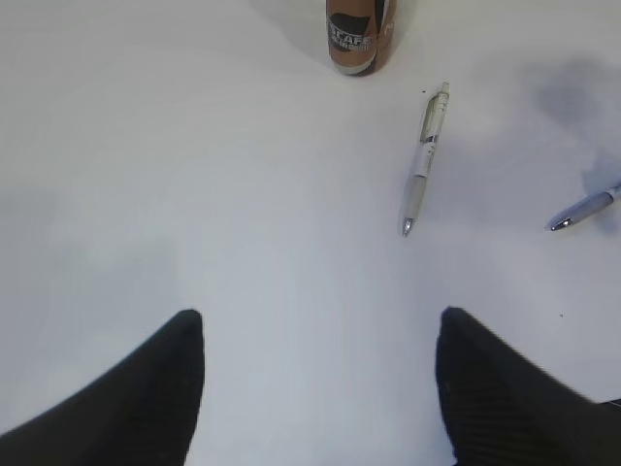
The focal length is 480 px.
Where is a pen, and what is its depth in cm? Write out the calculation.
Location: (426, 160)
Edge pixels: (403, 236), (441, 84)
Apparent size = sqrt((441 - 403)**2 + (236 - 84)**2) = 157 px
Real size ~ 14.7 cm
Distance from the camera = focal length * real size / apparent size = 480 * 14.7 / 157 = 44.9 cm
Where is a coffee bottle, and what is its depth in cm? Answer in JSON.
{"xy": [359, 40], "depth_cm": 39.0}
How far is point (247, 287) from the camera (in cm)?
40.8
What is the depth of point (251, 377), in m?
0.390
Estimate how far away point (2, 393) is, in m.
0.403
